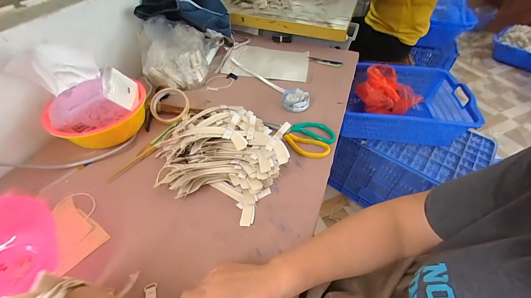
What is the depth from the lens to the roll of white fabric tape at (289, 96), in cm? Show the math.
Edges: (230, 60), (309, 96)
True span across the line of sight ≈ 25.2 cm
Span in pixels = √((309 - 230)² + (96 - 60)²) = 87 px
Focal length ≈ 240 px
Distance = focal length × true span / span in pixels = 240 × 25.2 / 87 = 69.5 cm
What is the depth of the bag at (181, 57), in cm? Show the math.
Edges: (141, 44), (221, 44)
True span across the line of sight ≈ 21.4 cm
Span in pixels = 221 - 141 = 80 px
Distance = focal length × true span / span in pixels = 240 × 21.4 / 80 = 64.2 cm
